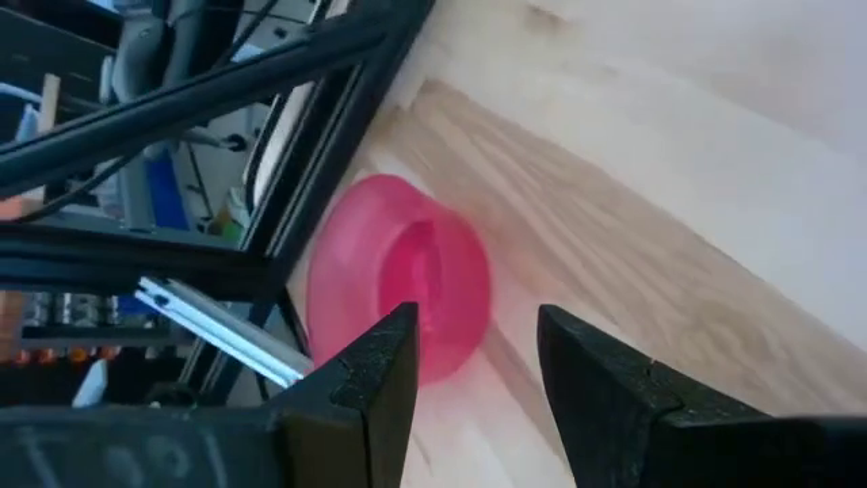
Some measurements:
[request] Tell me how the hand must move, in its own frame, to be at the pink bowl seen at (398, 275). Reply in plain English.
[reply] Move the gripper 3.5 centimetres left, 5.1 centimetres down and 14.1 centimetres forward.
